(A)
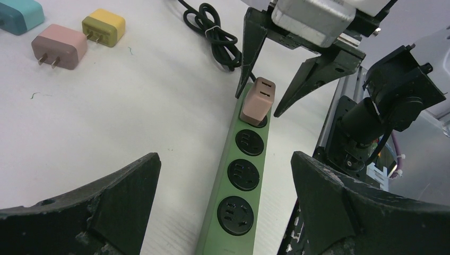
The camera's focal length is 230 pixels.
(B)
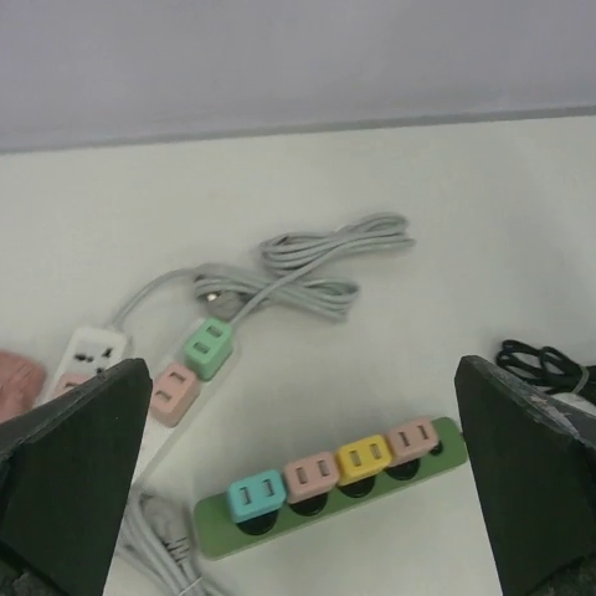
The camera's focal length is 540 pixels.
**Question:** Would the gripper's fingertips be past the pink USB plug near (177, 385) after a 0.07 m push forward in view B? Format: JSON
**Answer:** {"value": false}

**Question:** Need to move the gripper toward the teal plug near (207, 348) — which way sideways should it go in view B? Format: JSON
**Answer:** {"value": "left"}

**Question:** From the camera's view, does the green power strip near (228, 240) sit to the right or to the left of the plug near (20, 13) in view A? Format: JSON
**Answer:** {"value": "right"}

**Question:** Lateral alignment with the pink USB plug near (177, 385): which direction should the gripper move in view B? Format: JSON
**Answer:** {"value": "left"}

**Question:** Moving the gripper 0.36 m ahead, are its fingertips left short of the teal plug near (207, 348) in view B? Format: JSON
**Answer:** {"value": false}

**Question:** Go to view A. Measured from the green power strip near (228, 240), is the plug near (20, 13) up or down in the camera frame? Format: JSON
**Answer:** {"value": "up"}

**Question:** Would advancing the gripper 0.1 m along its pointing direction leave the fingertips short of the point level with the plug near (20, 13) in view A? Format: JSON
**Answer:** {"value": true}

